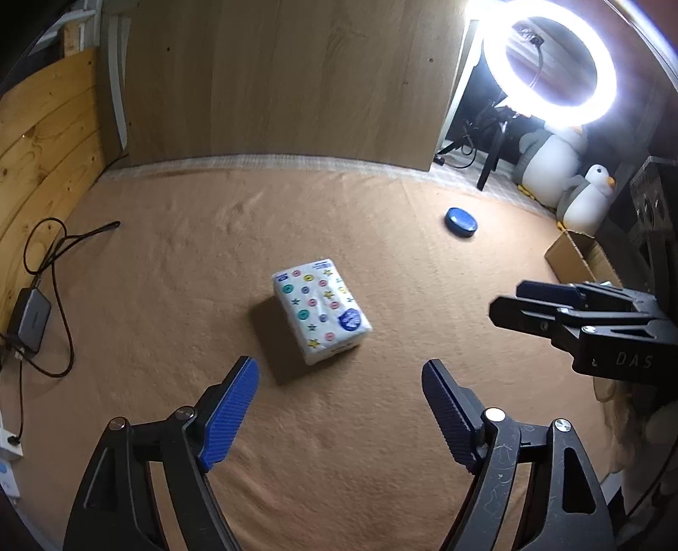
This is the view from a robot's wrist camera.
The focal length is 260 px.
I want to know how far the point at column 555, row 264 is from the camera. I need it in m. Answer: Approx. 0.330m.
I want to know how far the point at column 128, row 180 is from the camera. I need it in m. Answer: Approx. 0.293m.
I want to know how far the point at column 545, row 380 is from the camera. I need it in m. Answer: Approx. 0.215m.
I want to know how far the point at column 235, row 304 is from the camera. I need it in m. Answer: Approx. 0.213m.
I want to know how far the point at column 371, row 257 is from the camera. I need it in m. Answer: Approx. 0.271m.
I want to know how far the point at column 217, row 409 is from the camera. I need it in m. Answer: Approx. 0.073m.
